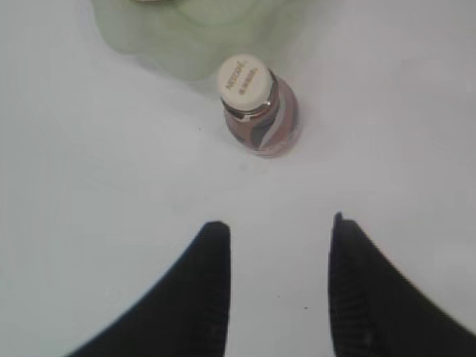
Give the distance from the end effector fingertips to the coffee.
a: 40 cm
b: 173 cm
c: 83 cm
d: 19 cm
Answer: d
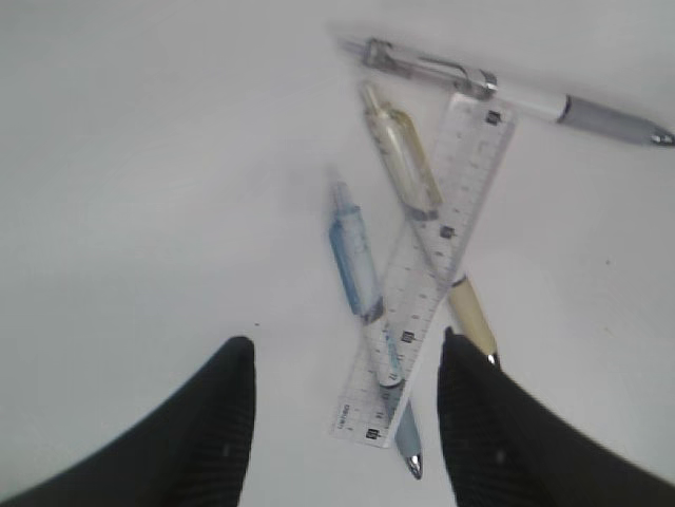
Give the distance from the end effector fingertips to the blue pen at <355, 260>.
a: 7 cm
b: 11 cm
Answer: b
